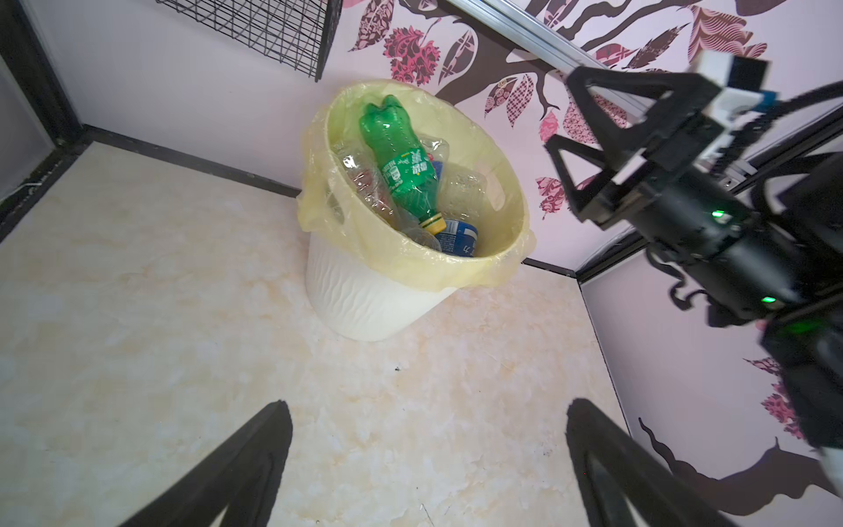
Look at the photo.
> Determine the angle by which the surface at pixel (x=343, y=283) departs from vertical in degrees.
Approximately 3°.
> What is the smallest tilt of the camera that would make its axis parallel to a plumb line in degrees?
Approximately 40°.
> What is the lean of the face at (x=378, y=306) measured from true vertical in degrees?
Approximately 4°.
